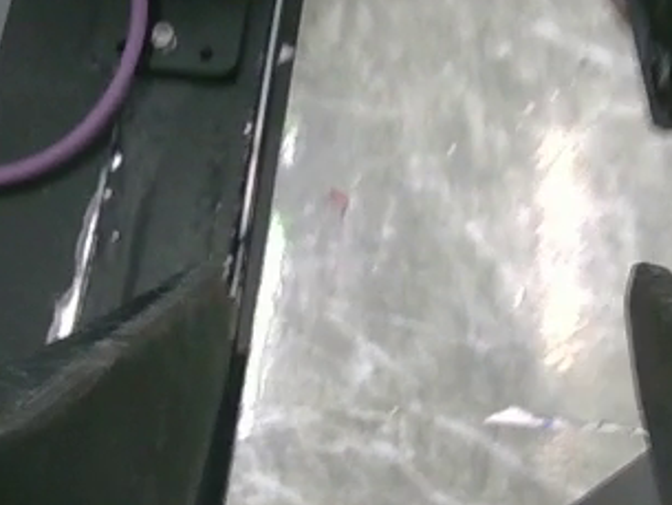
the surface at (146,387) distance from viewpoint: 12 centimeters.
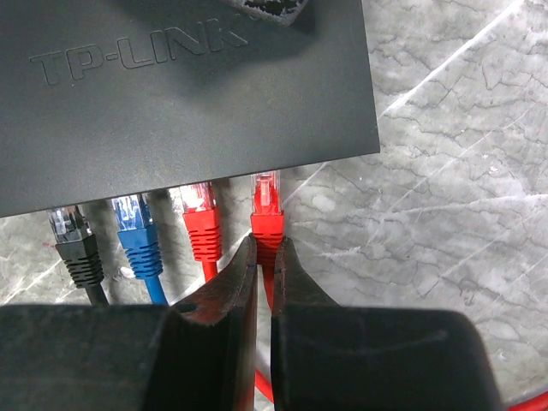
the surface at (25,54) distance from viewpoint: 12 centimeters.
